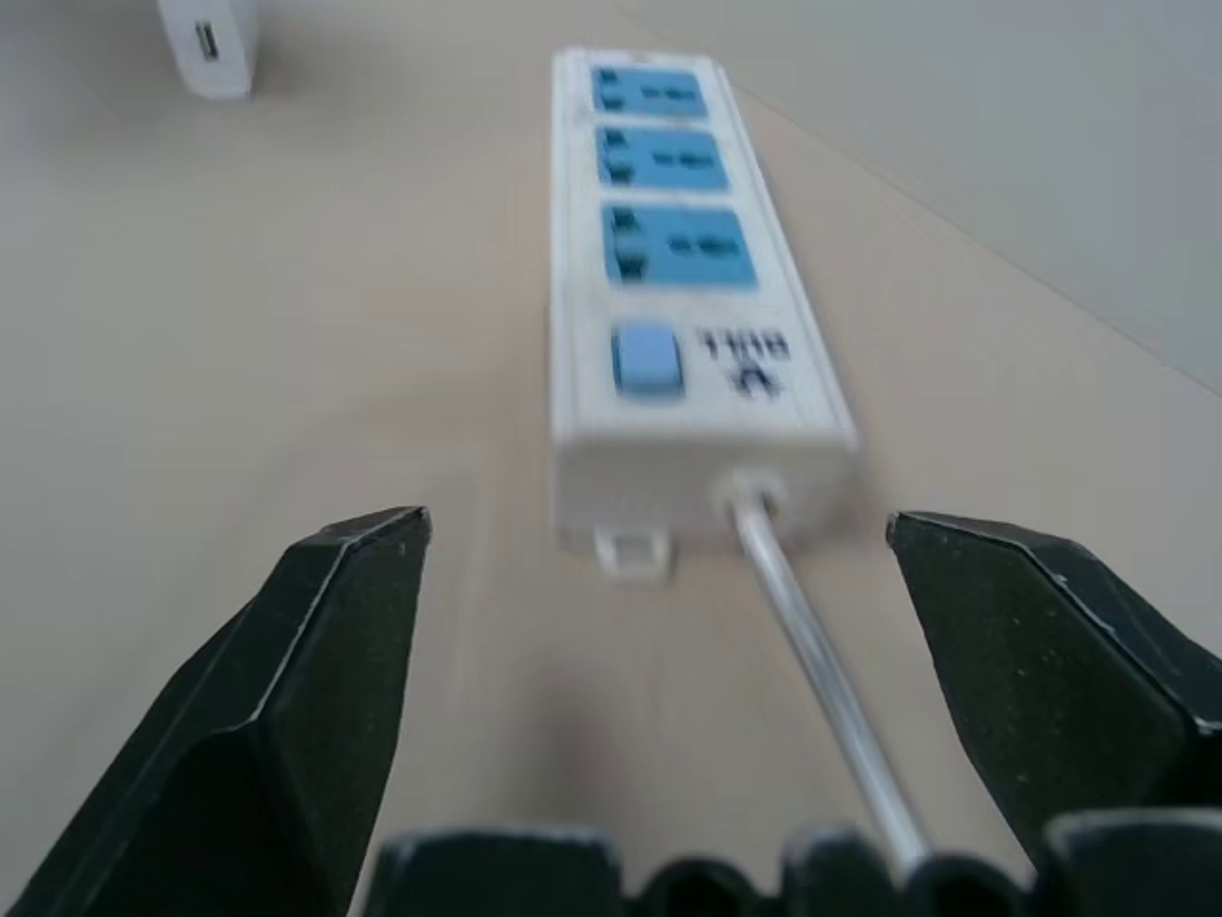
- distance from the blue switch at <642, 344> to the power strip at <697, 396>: 0.016 metres.
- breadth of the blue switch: 0.013 metres.
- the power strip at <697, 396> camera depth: 0.147 metres.
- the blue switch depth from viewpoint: 0.151 metres.
